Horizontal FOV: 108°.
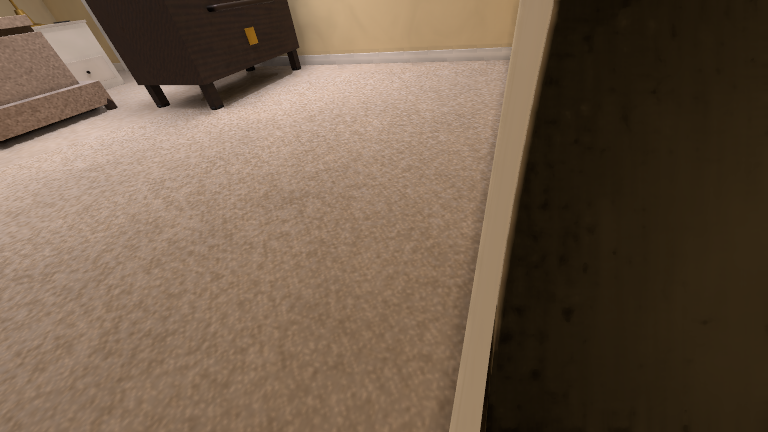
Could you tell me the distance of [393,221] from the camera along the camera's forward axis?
0.937 meters

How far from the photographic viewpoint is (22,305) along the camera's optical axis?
824 mm

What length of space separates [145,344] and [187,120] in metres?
1.803

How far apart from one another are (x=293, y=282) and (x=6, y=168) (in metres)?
2.182

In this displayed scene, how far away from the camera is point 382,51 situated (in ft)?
8.592

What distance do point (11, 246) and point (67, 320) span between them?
2.057ft

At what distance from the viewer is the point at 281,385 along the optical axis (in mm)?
584

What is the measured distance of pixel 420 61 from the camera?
2548 millimetres

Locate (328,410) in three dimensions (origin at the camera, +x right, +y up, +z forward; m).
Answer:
(-0.107, -0.374, 0.541)

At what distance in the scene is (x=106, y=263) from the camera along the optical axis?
0.926 metres

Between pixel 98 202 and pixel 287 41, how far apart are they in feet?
6.888

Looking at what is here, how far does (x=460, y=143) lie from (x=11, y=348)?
158.1cm

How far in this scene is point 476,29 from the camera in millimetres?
2263

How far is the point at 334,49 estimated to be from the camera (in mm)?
2763

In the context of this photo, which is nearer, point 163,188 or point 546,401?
point 546,401

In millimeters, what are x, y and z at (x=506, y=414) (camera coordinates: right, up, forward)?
(146, -236, 334)

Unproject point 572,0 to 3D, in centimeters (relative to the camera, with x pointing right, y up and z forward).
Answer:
(23.6, 26.9, 35.1)

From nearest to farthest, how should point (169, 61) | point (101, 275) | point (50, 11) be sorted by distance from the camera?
point (101, 275), point (169, 61), point (50, 11)

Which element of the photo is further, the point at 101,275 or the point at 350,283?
the point at 101,275

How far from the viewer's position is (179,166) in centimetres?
142.4

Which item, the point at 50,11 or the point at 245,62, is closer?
the point at 245,62

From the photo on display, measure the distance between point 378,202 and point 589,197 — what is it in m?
0.858

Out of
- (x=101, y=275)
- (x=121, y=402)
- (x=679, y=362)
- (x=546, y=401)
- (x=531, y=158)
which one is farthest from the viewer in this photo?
(x=101, y=275)
